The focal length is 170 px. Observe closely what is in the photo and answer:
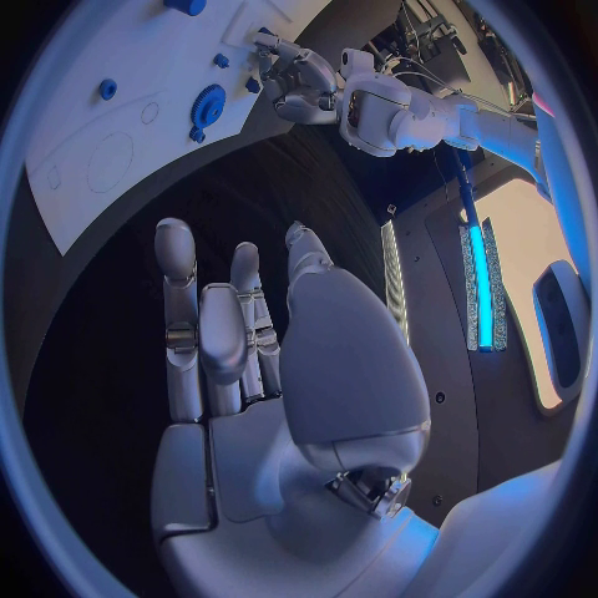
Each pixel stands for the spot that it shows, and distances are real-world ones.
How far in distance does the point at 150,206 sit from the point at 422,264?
2555 millimetres

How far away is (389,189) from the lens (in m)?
2.462

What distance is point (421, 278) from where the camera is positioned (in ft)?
5.814

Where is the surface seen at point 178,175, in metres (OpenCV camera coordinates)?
(-0.229, -0.195, 0.251)

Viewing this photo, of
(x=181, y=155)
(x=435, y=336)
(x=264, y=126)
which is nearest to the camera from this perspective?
(x=181, y=155)

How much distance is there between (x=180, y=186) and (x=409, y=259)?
8.503ft

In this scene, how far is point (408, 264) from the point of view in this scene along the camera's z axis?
6.648 feet

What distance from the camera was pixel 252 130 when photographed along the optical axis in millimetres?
392

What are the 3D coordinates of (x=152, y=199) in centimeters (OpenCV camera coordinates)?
(-25.0, -13.9, 21.4)

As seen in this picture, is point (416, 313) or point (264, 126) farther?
point (416, 313)

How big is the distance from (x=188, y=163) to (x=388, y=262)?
266.0 centimetres

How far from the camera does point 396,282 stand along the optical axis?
2.051 metres

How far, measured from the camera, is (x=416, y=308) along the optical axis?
1.670m

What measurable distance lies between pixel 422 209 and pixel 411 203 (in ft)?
1.257

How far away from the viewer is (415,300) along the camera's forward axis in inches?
67.80

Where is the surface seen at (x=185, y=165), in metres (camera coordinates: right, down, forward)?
(-0.221, -0.215, 0.256)

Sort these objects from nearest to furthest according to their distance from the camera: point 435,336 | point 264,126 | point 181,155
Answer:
point 181,155
point 264,126
point 435,336

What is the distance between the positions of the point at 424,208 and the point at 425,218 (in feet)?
0.817

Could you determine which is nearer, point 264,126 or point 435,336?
point 264,126

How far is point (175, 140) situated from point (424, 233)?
9.417 feet

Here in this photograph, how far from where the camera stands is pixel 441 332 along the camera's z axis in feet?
4.372

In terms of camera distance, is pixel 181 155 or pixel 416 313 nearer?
pixel 181 155

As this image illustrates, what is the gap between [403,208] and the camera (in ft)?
8.496
